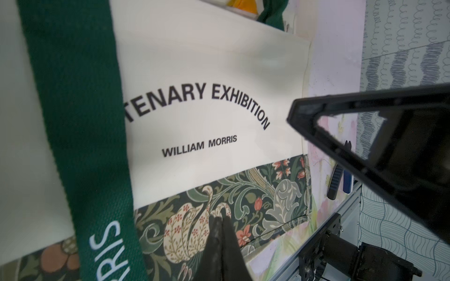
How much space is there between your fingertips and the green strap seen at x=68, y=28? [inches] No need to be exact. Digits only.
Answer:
5
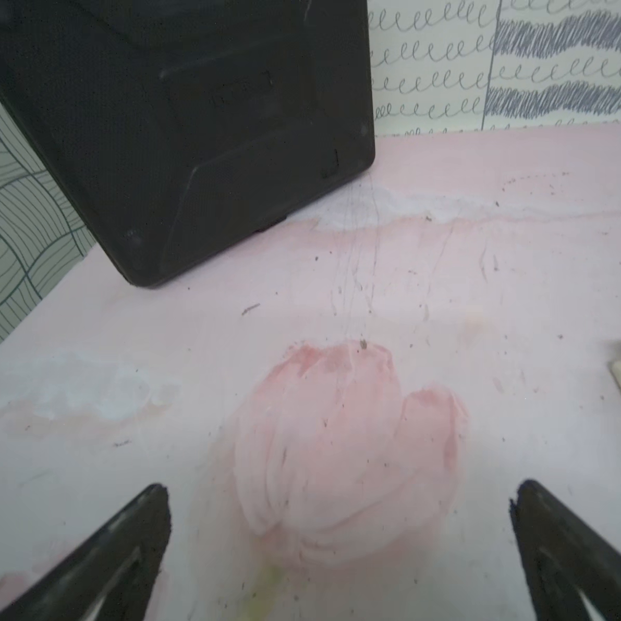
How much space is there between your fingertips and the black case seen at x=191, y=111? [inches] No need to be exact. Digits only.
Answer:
8
